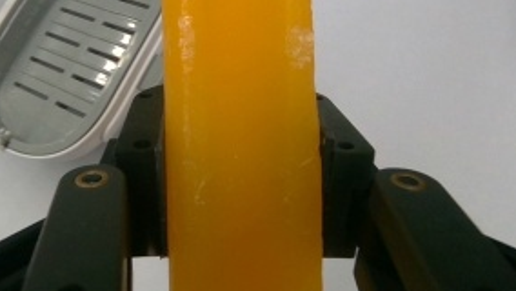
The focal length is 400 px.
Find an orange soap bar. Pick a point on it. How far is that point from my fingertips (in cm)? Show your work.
Where the fingertips would meet: at (219, 112), depth ~ 10.8 cm
Orange soap bar: at (240, 106), depth ~ 8.2 cm
Ahead = object depth - fingertip depth = 8.2 - 10.8 = -2.6 cm
Right of the fingertips ~ 0.3 cm
Down from the fingertips ~ 0.0 cm
Total distance = sqrt(ahead**2 + right**2 + down**2) = sqrt((-2.6)**2 + 0.3**2 + 0.0**2) = 2.6 cm
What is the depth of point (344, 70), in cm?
24.1
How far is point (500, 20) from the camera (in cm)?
24.6
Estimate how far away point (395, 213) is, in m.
0.068
